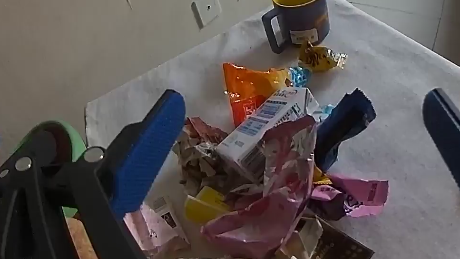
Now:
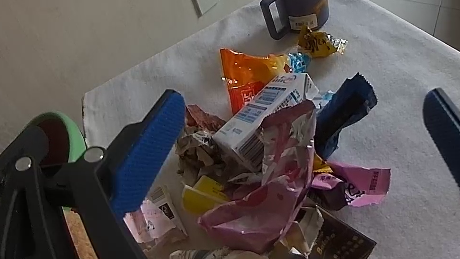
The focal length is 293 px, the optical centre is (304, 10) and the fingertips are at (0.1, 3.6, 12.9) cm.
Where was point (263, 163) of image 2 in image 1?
[265, 175]
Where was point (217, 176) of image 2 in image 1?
[219, 187]
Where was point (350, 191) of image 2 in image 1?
[349, 202]
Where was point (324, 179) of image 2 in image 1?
[324, 190]
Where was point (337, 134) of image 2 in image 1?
[336, 146]
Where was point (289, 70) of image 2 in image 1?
[290, 84]
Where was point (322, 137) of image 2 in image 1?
[322, 150]
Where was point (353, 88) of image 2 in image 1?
[352, 103]
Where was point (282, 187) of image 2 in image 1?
[283, 198]
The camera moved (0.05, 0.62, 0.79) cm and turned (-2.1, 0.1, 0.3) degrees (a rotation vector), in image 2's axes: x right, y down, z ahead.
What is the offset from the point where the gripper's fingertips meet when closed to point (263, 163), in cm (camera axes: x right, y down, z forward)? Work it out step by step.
In image 1: (265, 175)
Lens distortion: too large to triangulate
Depth ≈ 22.3 cm
Right of the camera ≈ -3.5 cm
Down from the camera ≈ 13.0 cm
Offset = (right, down, depth) - fingertips = (-3.5, 13.0, 22.3) - (0.1, 3.6, 12.9) = (-3.6, 9.4, 9.4) cm
Between the fingers? no
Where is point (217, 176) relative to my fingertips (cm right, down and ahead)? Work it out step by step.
In image 1: (219, 187)
Lens distortion: too large to triangulate
Depth ≈ 26.5 cm
Right of the camera ≈ -9.3 cm
Down from the camera ≈ 17.7 cm
Offset = (right, down, depth) - fingertips = (-9.3, 17.7, 26.5) - (0.1, 3.6, 12.9) = (-9.4, 14.1, 13.6) cm
Between the fingers? no
